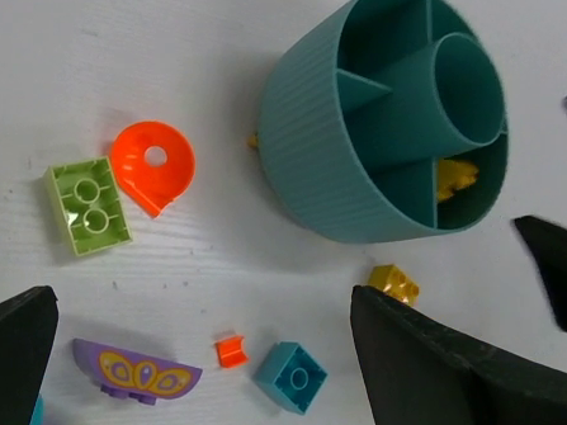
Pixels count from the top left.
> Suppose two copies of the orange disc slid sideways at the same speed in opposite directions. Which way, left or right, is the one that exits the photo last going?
right
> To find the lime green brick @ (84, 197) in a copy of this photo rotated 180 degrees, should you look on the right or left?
right
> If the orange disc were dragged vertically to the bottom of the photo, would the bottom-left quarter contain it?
yes
